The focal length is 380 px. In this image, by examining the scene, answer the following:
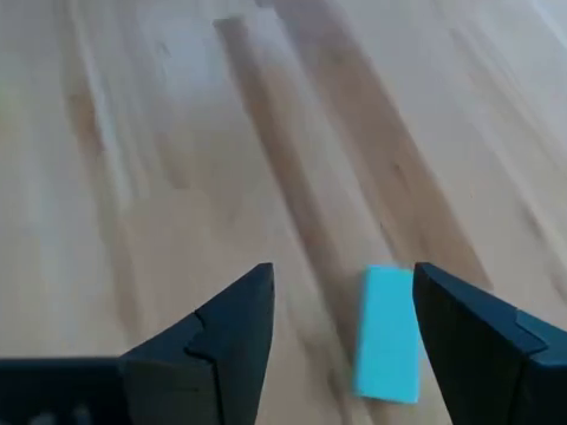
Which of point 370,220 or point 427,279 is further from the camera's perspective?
point 370,220

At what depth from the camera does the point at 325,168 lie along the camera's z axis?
0.226 metres

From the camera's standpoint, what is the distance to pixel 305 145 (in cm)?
23.1

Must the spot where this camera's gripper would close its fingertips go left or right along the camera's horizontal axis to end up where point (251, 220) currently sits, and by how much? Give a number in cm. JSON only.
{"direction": "left", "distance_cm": 3.7}

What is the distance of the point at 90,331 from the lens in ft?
0.647

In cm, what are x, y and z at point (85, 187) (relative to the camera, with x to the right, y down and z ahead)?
(-11.2, -1.4, 22.6)

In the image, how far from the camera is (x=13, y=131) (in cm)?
24.0

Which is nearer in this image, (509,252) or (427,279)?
(427,279)

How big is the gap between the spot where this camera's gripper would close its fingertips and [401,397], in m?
0.094

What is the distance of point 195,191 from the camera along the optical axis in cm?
22.3

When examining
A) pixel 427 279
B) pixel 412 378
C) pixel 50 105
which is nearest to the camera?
pixel 427 279

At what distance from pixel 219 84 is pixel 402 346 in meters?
0.190

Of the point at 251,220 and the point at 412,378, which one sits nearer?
the point at 412,378

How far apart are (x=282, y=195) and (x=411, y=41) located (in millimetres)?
145

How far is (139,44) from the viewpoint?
263 mm

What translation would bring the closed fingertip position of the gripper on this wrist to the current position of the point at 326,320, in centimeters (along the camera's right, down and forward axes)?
(0.4, 3.7, 8.7)

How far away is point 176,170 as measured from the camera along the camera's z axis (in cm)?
22.8

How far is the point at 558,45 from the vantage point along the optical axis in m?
0.254

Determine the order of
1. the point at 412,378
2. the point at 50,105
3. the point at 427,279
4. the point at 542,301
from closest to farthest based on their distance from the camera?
the point at 427,279, the point at 412,378, the point at 542,301, the point at 50,105

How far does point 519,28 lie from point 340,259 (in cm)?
21.6

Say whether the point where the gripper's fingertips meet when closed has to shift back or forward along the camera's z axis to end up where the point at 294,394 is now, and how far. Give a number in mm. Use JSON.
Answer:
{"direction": "forward", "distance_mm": 75}

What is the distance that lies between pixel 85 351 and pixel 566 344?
0.203 m

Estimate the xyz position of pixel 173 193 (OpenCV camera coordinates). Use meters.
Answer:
(-0.062, -0.011, 0.223)

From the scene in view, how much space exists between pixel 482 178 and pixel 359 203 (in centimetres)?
7.7

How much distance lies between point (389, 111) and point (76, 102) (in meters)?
0.196

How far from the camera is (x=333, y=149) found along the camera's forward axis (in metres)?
0.230

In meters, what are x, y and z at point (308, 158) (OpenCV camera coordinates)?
(0.016, -0.032, 0.228)
